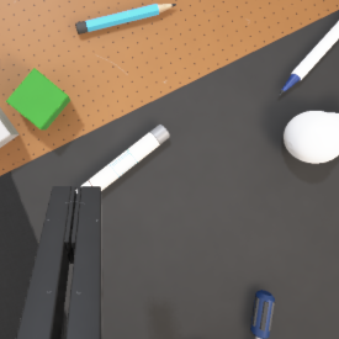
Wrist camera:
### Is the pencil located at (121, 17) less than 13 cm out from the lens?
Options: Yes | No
No

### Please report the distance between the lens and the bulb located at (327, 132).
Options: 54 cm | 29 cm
29 cm

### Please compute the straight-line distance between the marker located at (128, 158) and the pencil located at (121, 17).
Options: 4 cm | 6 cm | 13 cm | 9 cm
13 cm

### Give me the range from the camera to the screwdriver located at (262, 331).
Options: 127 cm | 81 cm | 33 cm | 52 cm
33 cm

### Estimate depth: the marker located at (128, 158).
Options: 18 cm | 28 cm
28 cm

